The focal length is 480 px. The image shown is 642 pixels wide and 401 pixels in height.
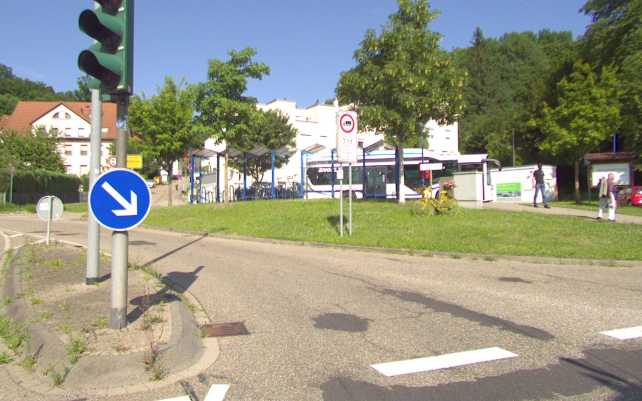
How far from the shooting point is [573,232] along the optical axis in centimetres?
1395

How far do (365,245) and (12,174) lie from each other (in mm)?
25913

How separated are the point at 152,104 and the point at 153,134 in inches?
57.0

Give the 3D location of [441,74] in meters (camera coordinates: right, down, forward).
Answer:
(4.65, -4.79, 19.00)

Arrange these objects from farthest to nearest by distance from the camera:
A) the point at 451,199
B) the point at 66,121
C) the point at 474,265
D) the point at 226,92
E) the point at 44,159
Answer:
1. the point at 66,121
2. the point at 44,159
3. the point at 226,92
4. the point at 451,199
5. the point at 474,265

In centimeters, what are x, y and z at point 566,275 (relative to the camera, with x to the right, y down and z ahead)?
(445, 133, 937)

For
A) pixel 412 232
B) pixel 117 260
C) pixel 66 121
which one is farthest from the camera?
pixel 66 121

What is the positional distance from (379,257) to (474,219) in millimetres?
5954

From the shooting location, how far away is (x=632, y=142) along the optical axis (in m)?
41.7

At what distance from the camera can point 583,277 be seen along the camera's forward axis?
9.30 meters

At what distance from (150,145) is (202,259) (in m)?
15.5

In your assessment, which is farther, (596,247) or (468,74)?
(468,74)

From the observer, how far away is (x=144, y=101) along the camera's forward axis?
24029 mm

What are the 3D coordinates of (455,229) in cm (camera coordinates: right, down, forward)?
(388, 81, 1444)

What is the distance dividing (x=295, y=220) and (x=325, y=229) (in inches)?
97.4

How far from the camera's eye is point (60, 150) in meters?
65.6

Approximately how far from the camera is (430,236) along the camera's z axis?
1383 cm

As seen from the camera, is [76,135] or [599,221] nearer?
[599,221]

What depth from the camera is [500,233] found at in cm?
1383

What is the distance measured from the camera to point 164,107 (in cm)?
2334

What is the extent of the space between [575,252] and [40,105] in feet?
256

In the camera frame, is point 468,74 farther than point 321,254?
Yes

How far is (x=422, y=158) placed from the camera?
2767 cm
